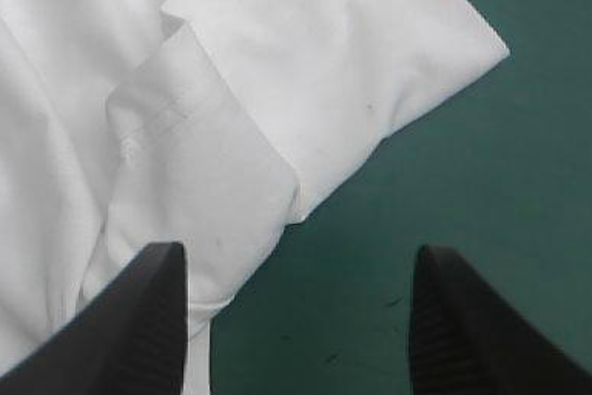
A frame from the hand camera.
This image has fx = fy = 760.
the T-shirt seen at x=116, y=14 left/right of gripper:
left
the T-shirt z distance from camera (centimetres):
30.4
